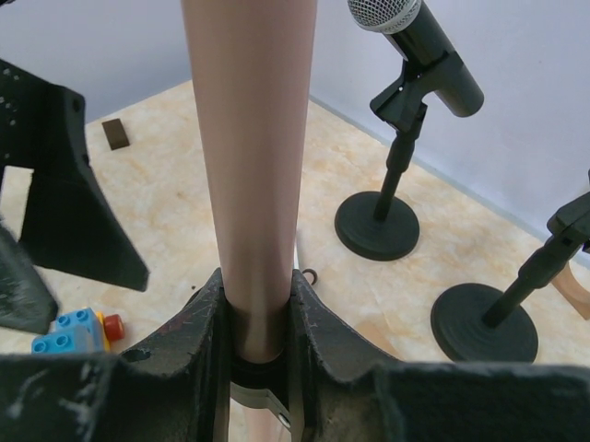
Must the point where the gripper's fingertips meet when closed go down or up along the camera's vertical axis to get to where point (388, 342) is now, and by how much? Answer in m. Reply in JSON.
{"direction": "down", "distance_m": 0.107}

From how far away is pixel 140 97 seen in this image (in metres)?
0.757

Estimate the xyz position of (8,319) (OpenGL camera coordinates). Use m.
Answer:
(-0.096, -0.033, -0.127)

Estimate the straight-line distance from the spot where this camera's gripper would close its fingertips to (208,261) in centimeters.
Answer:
35.2

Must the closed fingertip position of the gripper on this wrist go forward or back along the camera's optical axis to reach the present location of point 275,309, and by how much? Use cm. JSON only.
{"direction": "back", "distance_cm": 4.2}

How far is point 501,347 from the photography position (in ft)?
1.388

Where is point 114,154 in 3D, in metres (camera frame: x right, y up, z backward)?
(-0.279, 0.103, -0.601)

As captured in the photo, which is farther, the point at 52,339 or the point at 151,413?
the point at 52,339

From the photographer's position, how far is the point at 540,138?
1.703ft

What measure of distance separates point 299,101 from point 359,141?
23.98 inches

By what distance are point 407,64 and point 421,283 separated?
256 millimetres

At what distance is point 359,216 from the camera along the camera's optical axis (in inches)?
20.79

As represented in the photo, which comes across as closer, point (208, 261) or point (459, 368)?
point (459, 368)

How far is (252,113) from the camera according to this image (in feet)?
0.209

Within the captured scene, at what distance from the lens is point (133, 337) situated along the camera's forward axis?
0.417 metres

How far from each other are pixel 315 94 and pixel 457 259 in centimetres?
40.9

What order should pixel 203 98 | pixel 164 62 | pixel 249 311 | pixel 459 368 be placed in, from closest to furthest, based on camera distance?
pixel 459 368
pixel 203 98
pixel 249 311
pixel 164 62

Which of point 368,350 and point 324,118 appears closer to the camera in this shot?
point 368,350

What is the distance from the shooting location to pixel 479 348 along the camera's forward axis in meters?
0.421

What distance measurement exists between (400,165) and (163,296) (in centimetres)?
30.4

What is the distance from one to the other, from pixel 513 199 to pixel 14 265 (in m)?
0.609

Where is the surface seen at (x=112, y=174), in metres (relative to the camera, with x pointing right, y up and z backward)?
(-0.268, 0.069, -0.572)

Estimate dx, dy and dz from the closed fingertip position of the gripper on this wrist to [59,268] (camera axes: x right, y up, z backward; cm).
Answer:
(-11.5, -0.4, -5.9)

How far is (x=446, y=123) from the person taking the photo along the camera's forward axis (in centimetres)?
59.8

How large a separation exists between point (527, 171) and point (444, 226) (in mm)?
133

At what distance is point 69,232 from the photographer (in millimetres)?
207

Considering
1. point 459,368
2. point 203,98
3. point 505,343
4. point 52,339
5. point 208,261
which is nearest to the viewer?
point 459,368
